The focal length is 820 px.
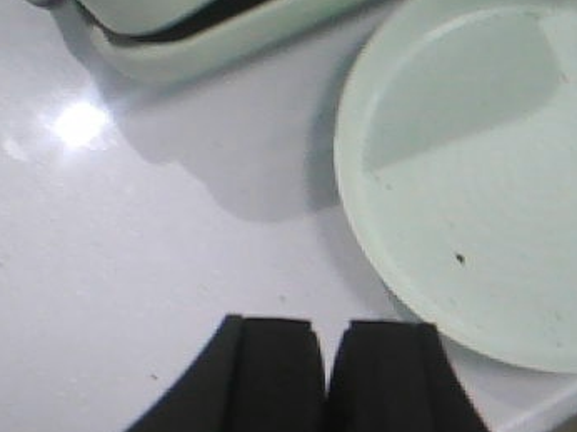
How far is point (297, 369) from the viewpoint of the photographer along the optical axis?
0.334 feet

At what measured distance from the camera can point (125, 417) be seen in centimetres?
34.4

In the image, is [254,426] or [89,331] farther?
[89,331]

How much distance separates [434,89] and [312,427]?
0.992 ft

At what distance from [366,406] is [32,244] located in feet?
1.006

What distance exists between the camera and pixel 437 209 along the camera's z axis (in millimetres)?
357

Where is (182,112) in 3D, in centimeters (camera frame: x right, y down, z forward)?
(-5.0, -4.9, 38.8)

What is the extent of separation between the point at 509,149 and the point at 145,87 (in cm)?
17.3

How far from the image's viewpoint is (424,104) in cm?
37.2

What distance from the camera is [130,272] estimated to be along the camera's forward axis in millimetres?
365

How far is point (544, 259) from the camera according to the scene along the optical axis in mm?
347

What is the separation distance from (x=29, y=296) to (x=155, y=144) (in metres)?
0.087

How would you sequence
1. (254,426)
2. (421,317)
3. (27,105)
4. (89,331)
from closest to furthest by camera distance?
(254,426)
(421,317)
(89,331)
(27,105)

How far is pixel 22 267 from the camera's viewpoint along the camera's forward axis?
14.55 inches

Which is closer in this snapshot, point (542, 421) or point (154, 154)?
point (542, 421)

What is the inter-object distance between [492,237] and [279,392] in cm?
27.0

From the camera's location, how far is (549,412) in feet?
1.094

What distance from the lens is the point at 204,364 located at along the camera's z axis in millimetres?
100

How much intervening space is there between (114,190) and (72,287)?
47 millimetres

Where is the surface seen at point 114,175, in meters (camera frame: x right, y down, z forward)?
(-0.080, -0.019, 0.381)

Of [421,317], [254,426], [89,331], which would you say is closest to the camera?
[254,426]

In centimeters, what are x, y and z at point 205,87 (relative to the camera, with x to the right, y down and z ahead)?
(-3.9, -6.1, 39.1)
